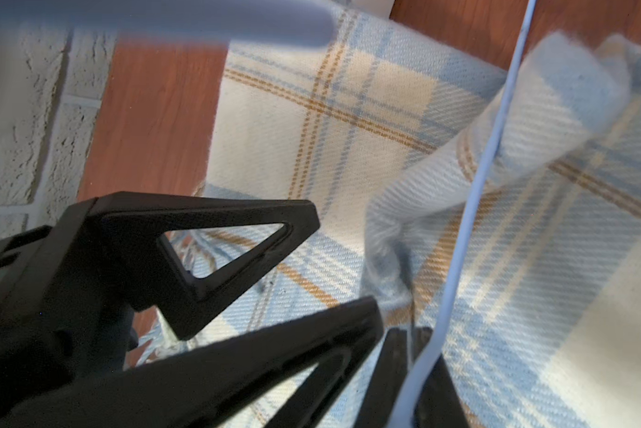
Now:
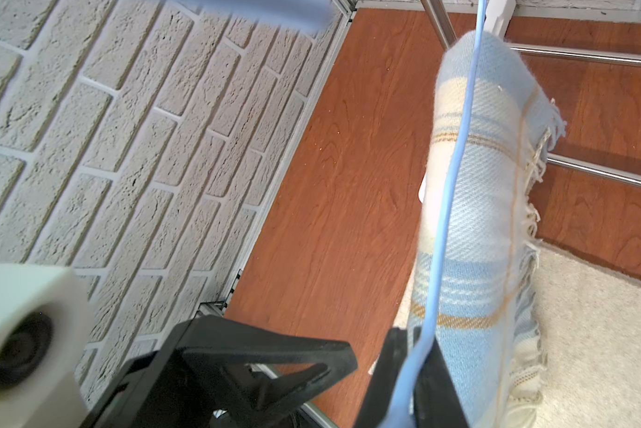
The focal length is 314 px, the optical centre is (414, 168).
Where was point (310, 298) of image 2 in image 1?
hidden
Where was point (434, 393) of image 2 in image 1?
on the gripper
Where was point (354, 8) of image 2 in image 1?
out of view
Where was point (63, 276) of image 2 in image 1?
moved
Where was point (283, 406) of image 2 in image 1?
moved
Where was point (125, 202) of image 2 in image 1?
out of view
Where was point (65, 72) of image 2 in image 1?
out of view
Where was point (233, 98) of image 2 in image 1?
out of view
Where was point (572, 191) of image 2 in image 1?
out of view
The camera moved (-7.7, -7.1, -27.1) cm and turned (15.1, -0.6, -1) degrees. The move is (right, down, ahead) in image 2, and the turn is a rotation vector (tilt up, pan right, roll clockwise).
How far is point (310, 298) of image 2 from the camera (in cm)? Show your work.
In image 1: hidden, so can't triangulate
Depth ≈ 57.6 cm
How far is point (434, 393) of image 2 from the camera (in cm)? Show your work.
In image 1: it moves with the camera, so can't triangulate
Depth ≈ 7.2 cm
